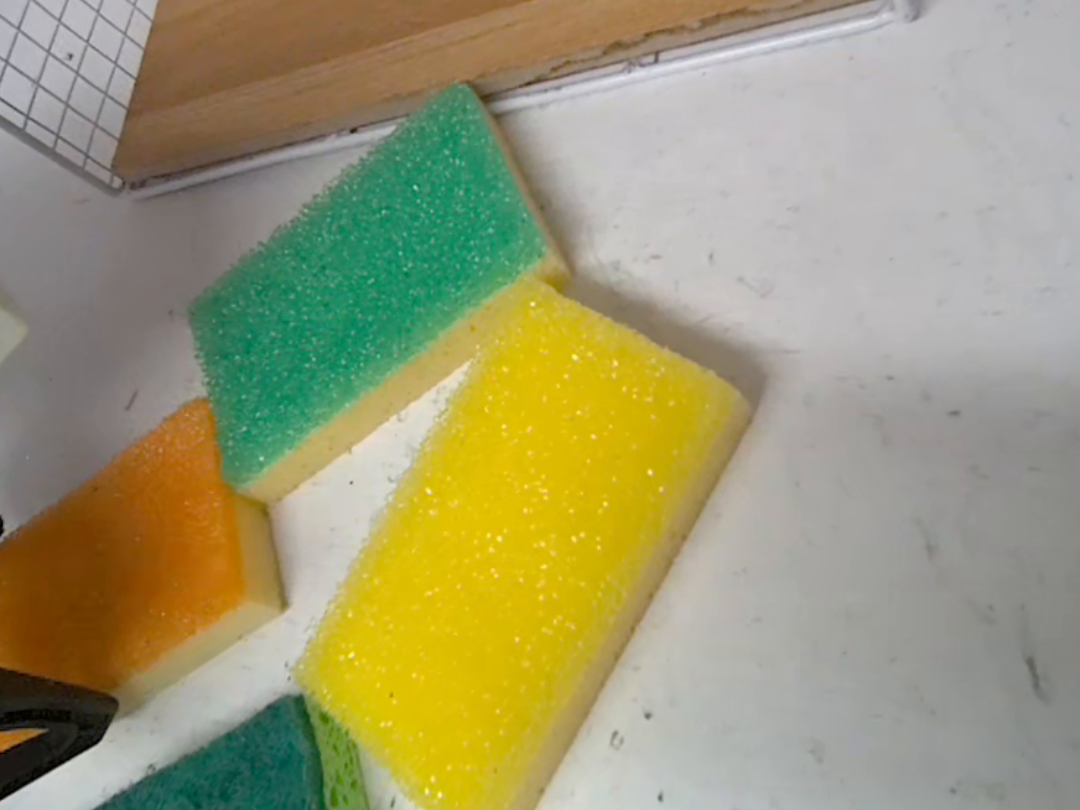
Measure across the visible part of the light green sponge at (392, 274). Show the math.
Actual size ≈ 11.5 cm
Edges: (215, 420), (516, 173)
Size in the image = √((516 - 215)² + (420 - 173)²) = 389 px
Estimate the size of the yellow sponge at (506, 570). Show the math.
Actual size ≈ 11.3 cm
Edges: (392, 777), (638, 336)
Size in the image = √((638 - 392)² + (777 - 336)²) = 505 px
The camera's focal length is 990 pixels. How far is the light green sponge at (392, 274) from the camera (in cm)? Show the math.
Depth = focal length × actual size / size in the image = 990 × 11.5 / 389 = 29.3 cm
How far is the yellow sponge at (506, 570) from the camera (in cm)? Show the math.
Depth = focal length × actual size / size in the image = 990 × 11.3 / 505 = 22.2 cm
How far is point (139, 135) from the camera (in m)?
0.38
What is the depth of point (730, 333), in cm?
24.9
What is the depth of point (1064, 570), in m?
0.20
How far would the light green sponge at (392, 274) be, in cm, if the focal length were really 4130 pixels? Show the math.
Depth = focal length × actual size / size in the image = 4130 × 11.5 / 389 = 122.1 cm
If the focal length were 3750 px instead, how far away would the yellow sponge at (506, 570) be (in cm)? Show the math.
Depth = focal length × actual size / size in the image = 3750 × 11.3 / 505 = 83.9 cm
